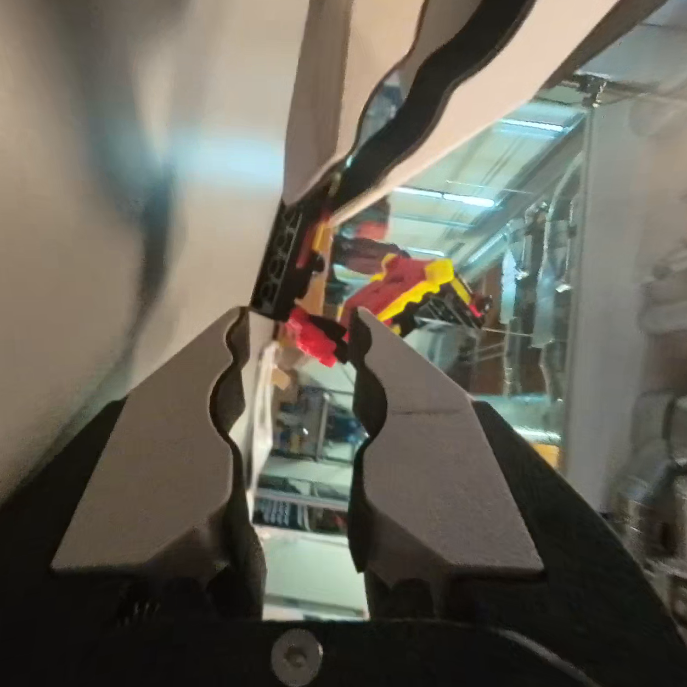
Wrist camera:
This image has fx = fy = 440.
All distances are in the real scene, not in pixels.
The estimated distance from the spot at pixel (483, 159) to the spot at pixel (637, 405) is 3.2 meters.
The estimated depth of the spot at pixel (637, 405) from the camera is 3.0 meters.
The actual distance between the spot at pixel (570, 240) and the spot at pixel (659, 190) is close to 0.7 meters.
Of the spot at pixel (570, 240) and the spot at pixel (483, 159), nearest the camera position is the spot at pixel (570, 240).
The 3D distance between the spot at pixel (254, 567) and the spot at pixel (512, 365) comes to 4.9 meters.
Between the spot at pixel (512, 365) and the spot at pixel (504, 48), the one lying at greater depth is the spot at pixel (512, 365).
Looking at the spot at pixel (254, 567) and the spot at pixel (659, 190), the camera sits closer to the spot at pixel (254, 567).
